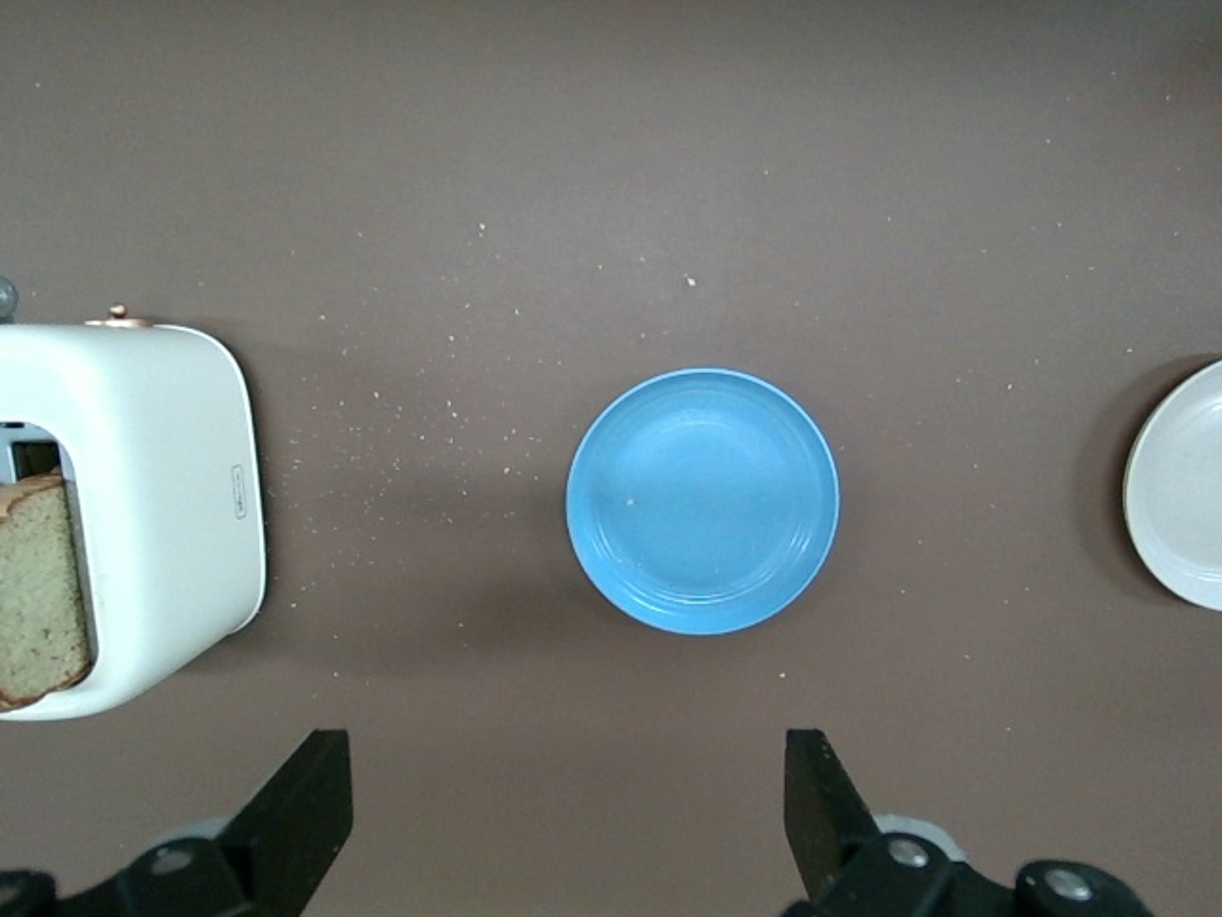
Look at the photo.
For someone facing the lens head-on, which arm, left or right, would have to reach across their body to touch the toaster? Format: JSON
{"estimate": "left"}
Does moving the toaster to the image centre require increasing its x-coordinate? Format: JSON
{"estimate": "yes"}
